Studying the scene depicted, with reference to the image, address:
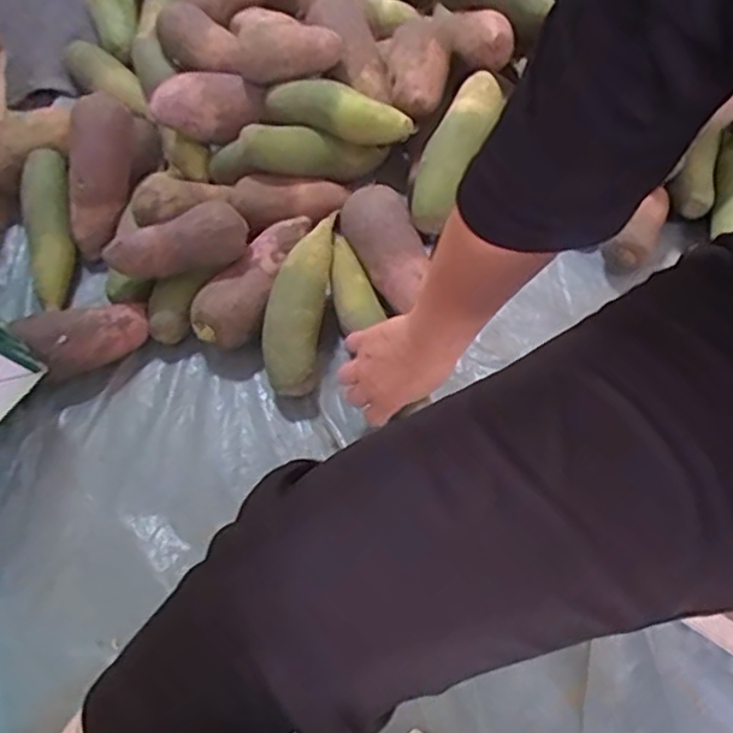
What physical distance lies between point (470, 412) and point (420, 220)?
0.487 meters

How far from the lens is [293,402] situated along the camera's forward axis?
0.750 meters

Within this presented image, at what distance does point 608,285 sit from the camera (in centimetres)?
78.4

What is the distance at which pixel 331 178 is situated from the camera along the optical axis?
86.9cm

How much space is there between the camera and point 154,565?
0.664m

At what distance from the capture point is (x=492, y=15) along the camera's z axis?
826mm

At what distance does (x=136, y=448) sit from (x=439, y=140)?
1.542 feet

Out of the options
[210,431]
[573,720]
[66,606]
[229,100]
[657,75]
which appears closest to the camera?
[657,75]

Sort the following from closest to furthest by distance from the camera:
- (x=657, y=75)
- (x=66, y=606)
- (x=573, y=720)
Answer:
(x=657, y=75), (x=573, y=720), (x=66, y=606)

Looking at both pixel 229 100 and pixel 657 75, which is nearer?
pixel 657 75

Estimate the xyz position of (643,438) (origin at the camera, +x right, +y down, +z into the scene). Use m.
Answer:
(0.127, 0.033, 0.309)

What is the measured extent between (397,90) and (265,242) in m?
0.233

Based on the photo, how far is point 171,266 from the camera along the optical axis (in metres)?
0.765

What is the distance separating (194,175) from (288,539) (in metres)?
0.739

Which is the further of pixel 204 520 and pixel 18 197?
pixel 18 197

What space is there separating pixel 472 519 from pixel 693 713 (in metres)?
0.425

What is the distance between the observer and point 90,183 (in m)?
0.834

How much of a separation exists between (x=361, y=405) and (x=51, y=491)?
329mm

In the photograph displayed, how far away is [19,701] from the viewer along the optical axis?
61.1 cm

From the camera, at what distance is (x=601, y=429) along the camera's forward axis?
30.5 cm

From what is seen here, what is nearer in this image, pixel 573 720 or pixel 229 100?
pixel 573 720

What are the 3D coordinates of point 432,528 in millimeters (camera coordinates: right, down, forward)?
(27, 66, 276)

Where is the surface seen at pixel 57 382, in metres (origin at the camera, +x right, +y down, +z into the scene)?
(-0.319, 0.019, 0.751)
